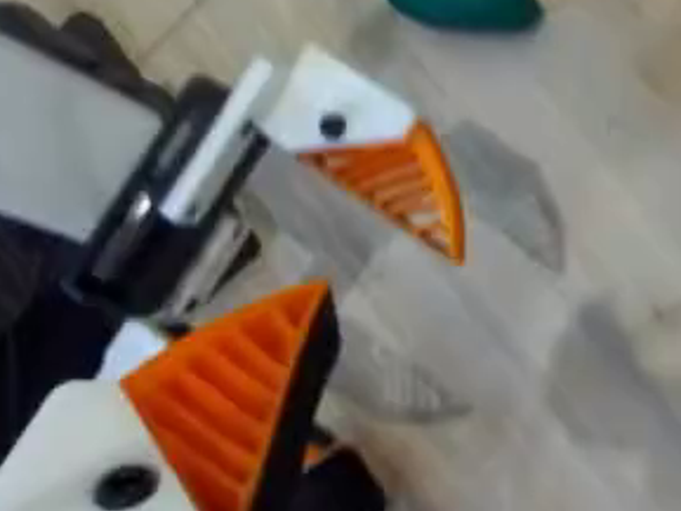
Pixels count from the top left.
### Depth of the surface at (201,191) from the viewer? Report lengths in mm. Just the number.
345

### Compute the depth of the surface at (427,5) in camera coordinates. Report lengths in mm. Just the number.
480

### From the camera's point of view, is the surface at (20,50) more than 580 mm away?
nope

